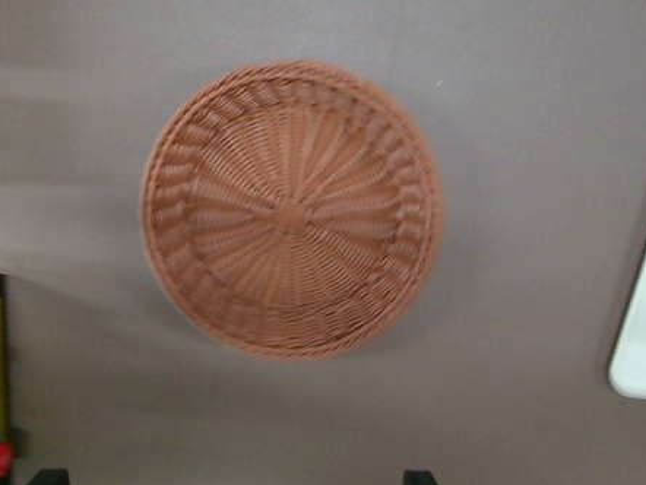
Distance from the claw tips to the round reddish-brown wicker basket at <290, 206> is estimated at 449 millimeters.
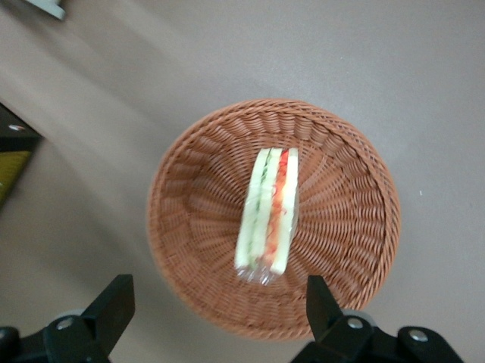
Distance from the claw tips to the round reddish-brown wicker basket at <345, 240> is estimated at 252 millimeters.
